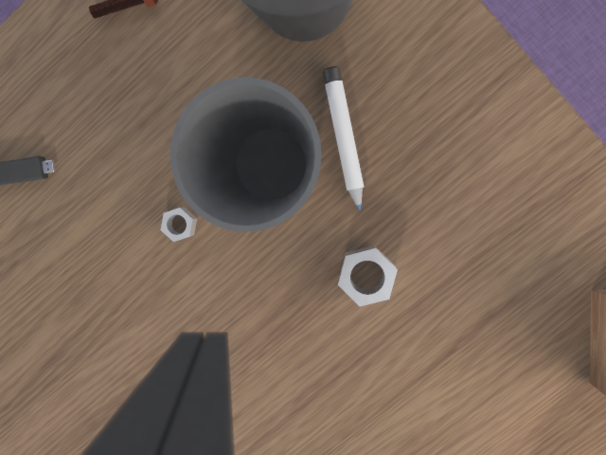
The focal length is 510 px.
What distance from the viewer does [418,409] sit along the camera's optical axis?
0.330 m

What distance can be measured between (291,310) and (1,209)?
206 mm

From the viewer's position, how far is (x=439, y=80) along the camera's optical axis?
315mm

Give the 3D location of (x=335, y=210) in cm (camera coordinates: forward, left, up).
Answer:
(32.6, -2.1, 1.1)

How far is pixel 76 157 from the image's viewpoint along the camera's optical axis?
338mm

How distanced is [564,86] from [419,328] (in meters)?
0.851

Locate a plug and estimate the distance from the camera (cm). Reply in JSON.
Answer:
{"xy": [25, 170], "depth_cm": 33.3}

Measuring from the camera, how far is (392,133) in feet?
1.047

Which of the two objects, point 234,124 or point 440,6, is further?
point 440,6

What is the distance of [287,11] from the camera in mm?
238

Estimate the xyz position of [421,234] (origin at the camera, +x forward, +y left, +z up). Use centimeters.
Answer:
(32.2, -7.5, -0.4)

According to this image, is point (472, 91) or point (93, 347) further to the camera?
point (93, 347)

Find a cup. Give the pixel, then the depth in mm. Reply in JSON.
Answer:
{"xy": [245, 154], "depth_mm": 324}

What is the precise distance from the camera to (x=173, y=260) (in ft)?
1.106

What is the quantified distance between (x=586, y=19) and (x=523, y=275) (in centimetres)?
87.4

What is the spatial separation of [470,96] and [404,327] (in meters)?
0.149

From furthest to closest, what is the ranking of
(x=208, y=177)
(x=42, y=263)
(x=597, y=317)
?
(x=42, y=263)
(x=597, y=317)
(x=208, y=177)

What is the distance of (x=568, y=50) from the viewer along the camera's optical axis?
977 mm

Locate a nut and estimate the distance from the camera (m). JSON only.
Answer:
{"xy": [377, 290], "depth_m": 0.313}

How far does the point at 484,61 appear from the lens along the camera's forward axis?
1.022 feet

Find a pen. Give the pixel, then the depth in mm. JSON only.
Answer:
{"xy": [344, 133], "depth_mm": 311}
